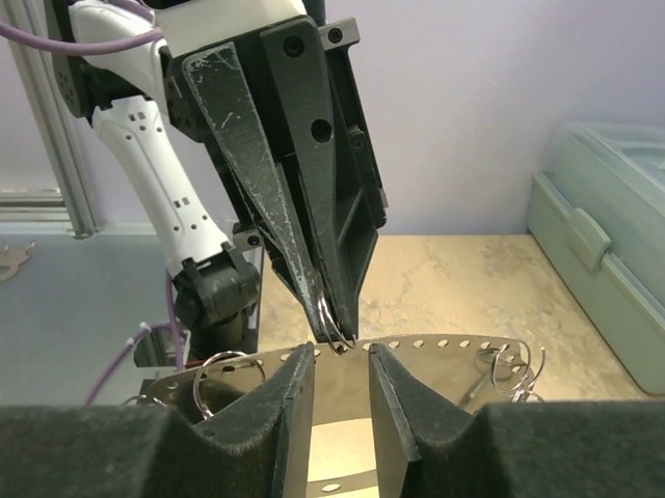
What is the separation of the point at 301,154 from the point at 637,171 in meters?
0.60

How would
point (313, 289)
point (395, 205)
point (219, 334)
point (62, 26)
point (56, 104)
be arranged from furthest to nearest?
1. point (395, 205)
2. point (56, 104)
3. point (219, 334)
4. point (62, 26)
5. point (313, 289)

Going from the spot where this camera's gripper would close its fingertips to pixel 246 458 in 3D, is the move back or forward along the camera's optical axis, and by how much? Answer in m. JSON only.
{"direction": "back", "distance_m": 0.104}

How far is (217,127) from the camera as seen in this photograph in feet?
0.57

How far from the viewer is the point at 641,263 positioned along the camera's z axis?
1.814 ft

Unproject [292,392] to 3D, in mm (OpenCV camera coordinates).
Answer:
(-8, 30, 95)

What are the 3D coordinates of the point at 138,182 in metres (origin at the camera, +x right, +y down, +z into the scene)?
(-0.203, -0.070, 0.479)

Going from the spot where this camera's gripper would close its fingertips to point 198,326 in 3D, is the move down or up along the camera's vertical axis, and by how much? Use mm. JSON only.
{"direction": "down", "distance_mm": 57}

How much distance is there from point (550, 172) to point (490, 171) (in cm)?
10.0

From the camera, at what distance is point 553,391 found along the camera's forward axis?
555 millimetres

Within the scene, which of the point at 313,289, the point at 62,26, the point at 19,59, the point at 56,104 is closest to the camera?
the point at 313,289

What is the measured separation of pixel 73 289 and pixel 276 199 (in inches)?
24.03

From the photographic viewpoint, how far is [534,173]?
803 mm

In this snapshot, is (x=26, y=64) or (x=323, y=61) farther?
(x=26, y=64)

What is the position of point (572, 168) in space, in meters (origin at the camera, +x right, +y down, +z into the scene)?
(0.387, -0.130, 0.714)

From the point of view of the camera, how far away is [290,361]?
0.12 metres

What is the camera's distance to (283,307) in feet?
2.17

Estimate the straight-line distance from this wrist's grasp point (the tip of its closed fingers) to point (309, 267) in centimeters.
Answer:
3.0

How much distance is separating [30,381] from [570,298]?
75.5cm

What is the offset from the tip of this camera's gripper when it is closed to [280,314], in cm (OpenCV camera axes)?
(-7.8, 6.6, 50.1)

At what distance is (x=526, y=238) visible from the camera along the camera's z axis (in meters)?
0.83

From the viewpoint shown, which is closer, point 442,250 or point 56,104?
point 56,104

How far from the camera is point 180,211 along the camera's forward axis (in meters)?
0.49

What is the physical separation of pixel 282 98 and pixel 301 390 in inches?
4.49

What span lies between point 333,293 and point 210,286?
1.136 ft

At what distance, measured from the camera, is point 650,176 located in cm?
57.7
